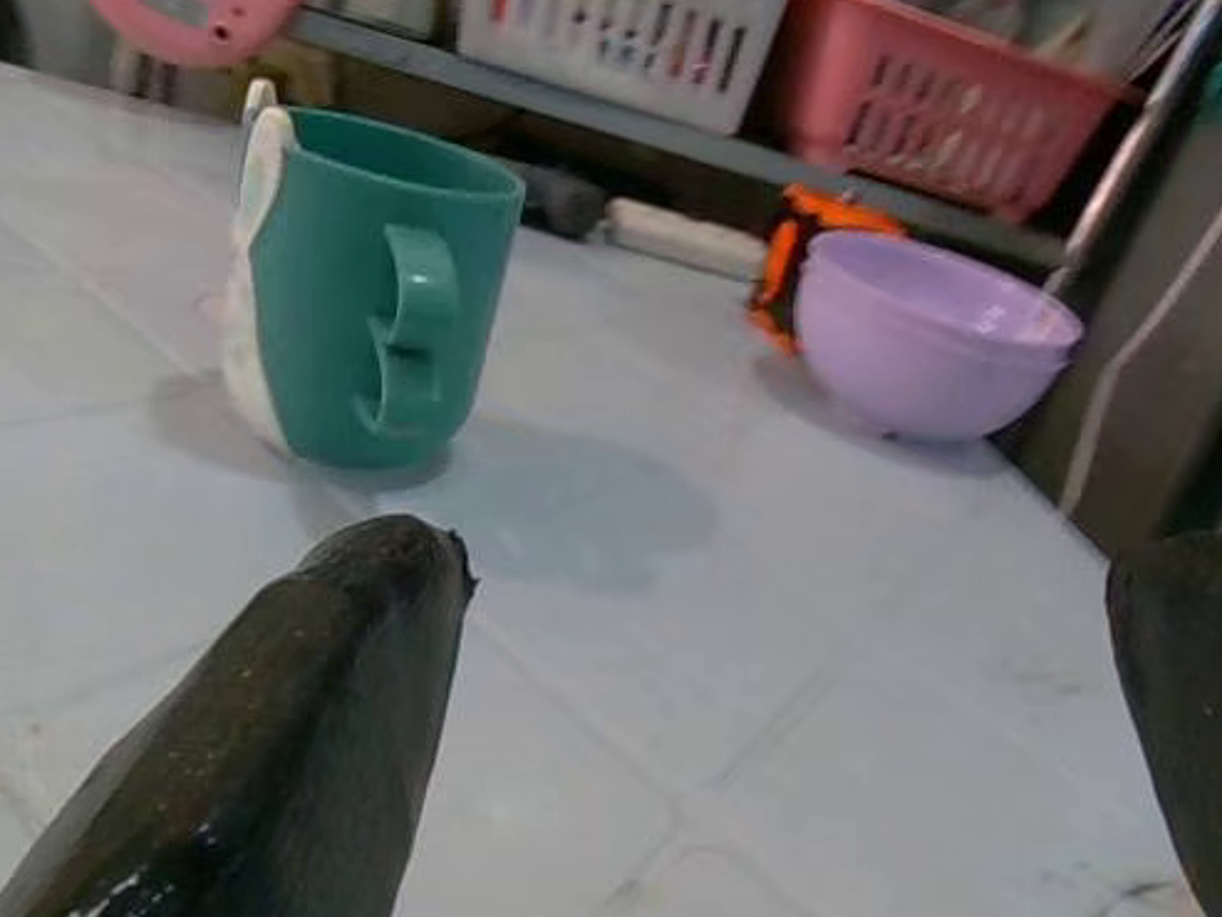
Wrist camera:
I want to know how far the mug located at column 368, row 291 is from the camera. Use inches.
That's 10.9 inches.
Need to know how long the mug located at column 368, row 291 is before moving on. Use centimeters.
11.0 centimeters or so.
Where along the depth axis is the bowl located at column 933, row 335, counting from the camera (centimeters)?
Somewhere near 46.2 centimeters.
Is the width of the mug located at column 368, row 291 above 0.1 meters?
no
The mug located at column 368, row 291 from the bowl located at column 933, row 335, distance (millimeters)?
Looks like 277 millimeters.
